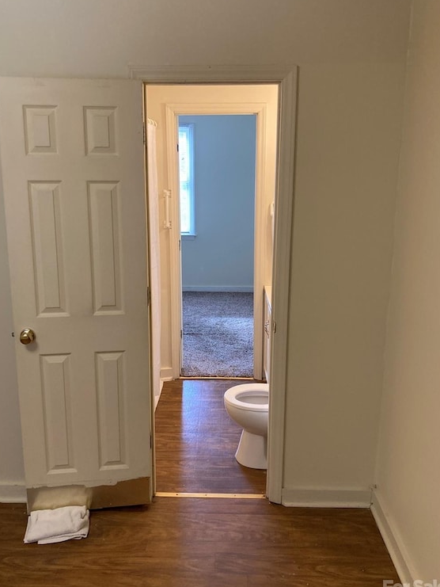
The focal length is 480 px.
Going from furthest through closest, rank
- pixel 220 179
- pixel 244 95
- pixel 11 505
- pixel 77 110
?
1. pixel 220 179
2. pixel 244 95
3. pixel 11 505
4. pixel 77 110

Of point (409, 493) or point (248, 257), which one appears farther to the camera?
point (248, 257)

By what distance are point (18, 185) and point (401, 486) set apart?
2.08 meters

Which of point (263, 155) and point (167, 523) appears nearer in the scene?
point (167, 523)

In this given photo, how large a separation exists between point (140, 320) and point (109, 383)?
343mm

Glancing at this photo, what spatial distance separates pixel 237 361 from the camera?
433 cm

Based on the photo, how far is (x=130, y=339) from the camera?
2.22 m

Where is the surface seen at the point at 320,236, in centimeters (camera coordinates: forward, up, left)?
(218, 26, -45)

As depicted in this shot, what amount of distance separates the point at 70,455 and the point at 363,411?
1.44 metres

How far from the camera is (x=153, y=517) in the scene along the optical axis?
7.69 ft

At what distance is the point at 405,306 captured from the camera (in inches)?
80.5

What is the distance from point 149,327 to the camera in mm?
2318

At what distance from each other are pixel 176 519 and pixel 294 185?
1.67 meters

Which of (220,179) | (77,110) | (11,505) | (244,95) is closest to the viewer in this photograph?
(77,110)

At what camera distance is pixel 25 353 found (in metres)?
2.18

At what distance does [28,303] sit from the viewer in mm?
2134

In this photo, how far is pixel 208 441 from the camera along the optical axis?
305 centimetres

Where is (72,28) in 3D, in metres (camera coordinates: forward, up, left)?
(1.99, 1.11, 0.62)

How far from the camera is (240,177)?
21.3ft

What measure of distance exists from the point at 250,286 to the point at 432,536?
17.3ft

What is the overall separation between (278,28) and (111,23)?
0.70m

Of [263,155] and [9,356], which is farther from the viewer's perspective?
[263,155]

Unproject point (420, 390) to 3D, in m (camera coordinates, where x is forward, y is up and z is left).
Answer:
(1.89, -0.38, -0.78)
